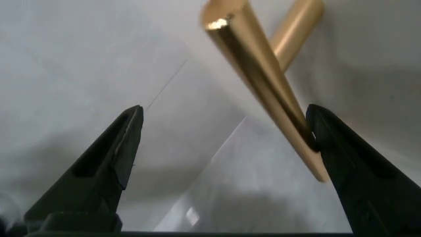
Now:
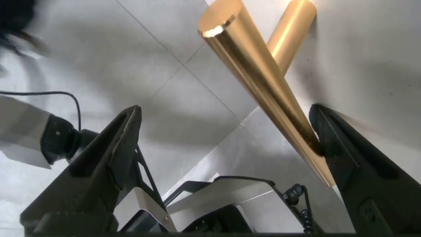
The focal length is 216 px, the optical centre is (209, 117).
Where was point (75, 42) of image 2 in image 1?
out of view
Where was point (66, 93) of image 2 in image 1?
out of view
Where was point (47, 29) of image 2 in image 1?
out of view
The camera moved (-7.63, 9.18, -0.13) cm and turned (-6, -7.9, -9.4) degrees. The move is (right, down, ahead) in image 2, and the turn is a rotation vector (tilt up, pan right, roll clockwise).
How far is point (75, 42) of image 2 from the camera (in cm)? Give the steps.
In image 1: out of view, so can't triangulate
Depth ~ 52.1 cm
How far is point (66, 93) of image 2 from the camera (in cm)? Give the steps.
In image 1: out of view, so can't triangulate
Depth ~ 58.6 cm
